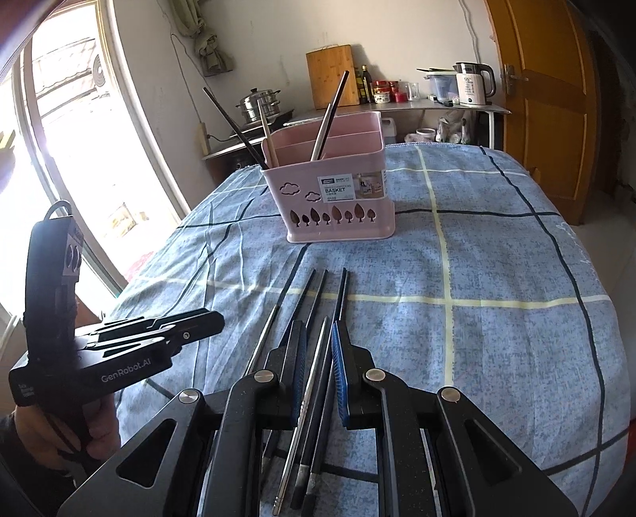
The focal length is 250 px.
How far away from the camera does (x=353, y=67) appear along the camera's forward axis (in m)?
1.123

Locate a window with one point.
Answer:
[80, 158]

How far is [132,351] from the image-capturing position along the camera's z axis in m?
0.101

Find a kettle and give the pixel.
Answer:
[475,85]

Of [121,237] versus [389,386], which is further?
[121,237]

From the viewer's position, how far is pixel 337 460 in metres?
0.131

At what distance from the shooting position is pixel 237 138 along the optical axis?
1.388m

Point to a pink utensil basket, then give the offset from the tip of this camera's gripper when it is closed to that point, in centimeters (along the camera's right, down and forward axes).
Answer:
(338, 198), offset (2.5, -11.5, 14.5)

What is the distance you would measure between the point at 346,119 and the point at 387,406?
0.325 m

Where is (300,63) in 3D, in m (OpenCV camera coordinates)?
(-0.104, -1.371, 1.228)

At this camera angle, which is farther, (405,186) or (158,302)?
(405,186)

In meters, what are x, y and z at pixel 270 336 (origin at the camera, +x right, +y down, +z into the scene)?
(-0.044, 0.067, 0.227)

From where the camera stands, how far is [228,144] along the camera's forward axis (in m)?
1.373

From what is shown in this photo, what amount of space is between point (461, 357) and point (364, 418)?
0.138m

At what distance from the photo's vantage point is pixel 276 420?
65 mm

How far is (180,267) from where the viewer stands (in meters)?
0.369

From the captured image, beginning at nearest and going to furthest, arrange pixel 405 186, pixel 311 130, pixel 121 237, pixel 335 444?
pixel 335 444 → pixel 311 130 → pixel 405 186 → pixel 121 237

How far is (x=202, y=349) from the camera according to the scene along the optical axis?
232 mm

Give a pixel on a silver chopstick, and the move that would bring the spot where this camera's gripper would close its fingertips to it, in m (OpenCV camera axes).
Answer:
[315, 358], offset (-0.001, 0.041, 0.069)

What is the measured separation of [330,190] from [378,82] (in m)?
1.421

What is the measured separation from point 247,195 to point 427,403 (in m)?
0.537
